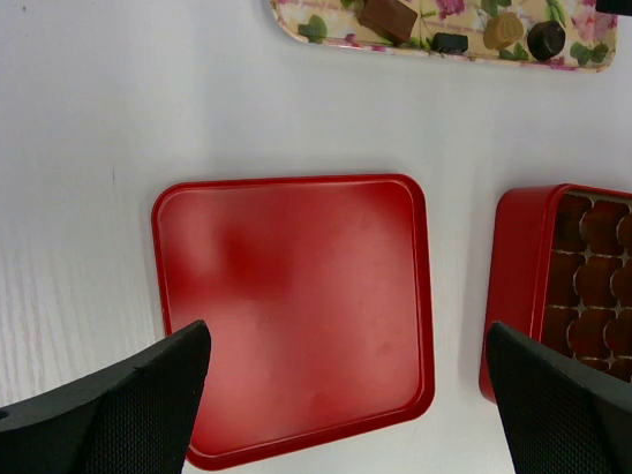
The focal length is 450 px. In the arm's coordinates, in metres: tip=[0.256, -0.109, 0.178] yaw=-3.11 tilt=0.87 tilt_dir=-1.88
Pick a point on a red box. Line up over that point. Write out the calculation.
Red box: pixel (595, 273)
Where the gripper would land: (256, 291)
Offset right in the image ≈ 0.255 m
Offset up in the image ≈ 0.010 m
Image right, in the arm's axes = (cos(yaw), sin(yaw)) = (cos(-3.11), sin(-3.11)) = (-1.000, -0.032)
Image up, in the arm's axes = (-sin(yaw), cos(yaw)) = (0.032, -1.000)
Move = offset right × image right + offset up × image up = 0.255 × (-1.000, -0.032) + 0.010 × (0.032, -1.000) = (-0.255, -0.018) m
Target = tip + move = (0.256, -0.109) + (-0.255, -0.018) = (0.001, -0.127) m
Length of the move = √((-0.255)² + (-0.018)²) = 0.256 m
Already lined up (within 0.02 m)? 0.256 ≥ 0.02, so no
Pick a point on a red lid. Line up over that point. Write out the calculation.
Red lid: pixel (303, 271)
Where the gripper would land: (256, 291)
Offset right in the image ≈ 0.031 m
Offset up in the image ≈ 0.013 m
Image right, in the arm's axes = (cos(yaw), sin(yaw)) = (cos(-3.11), sin(-3.11)) = (-1.000, -0.032)
Image up, in the arm's axes = (-sin(yaw), cos(yaw)) = (0.032, -1.000)
Move = offset right × image right + offset up × image up = 0.031 × (-1.000, -0.032) + 0.013 × (0.032, -1.000) = (-0.031, -0.014) m
Target = tip + move = (0.256, -0.109) + (-0.031, -0.014) = (0.225, -0.123) m
Length of the move = √((-0.031)² + (-0.014)²) = 0.034 m
Already lined up (within 0.02 m)? 0.034 ≥ 0.02, so no
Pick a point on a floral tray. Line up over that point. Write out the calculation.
Floral tray: pixel (322, 22)
Where the gripper would land: (256, 291)
Offset right in the image ≈ 0.042 m
Offset up in the image ≈ 0.177 m
Image right, in the arm's axes = (cos(yaw), sin(yaw)) = (cos(-3.11), sin(-3.11)) = (-1.000, -0.032)
Image up, in the arm's axes = (-sin(yaw), cos(yaw)) = (0.032, -1.000)
Move = offset right × image right + offset up × image up = 0.042 × (-1.000, -0.032) + 0.177 × (0.032, -1.000) = (-0.036, -0.178) m
Target = tip + move = (0.256, -0.109) + (-0.036, -0.178) = (0.220, -0.287) m
Length of the move = √((-0.036)² + (-0.178)²) = 0.182 m
Already lined up (within 0.02 m)? 0.182 ≥ 0.02, so no
